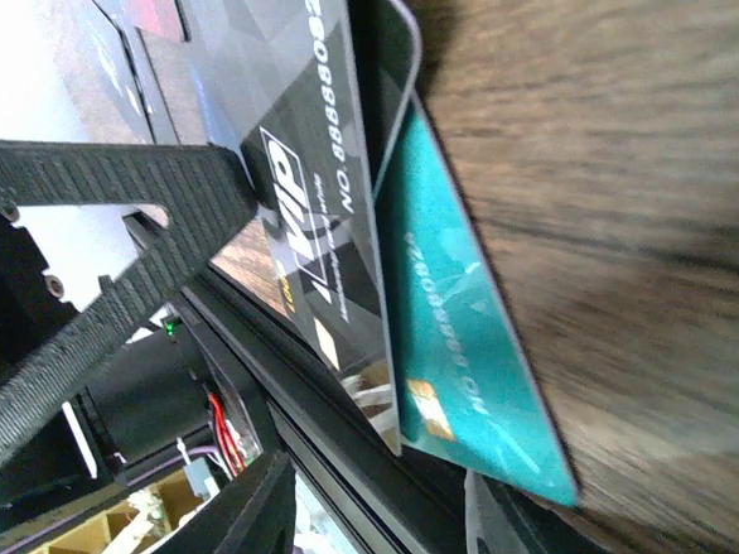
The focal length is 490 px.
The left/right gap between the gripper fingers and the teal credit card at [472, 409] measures 0.5 inches right.
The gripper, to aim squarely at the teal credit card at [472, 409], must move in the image up.
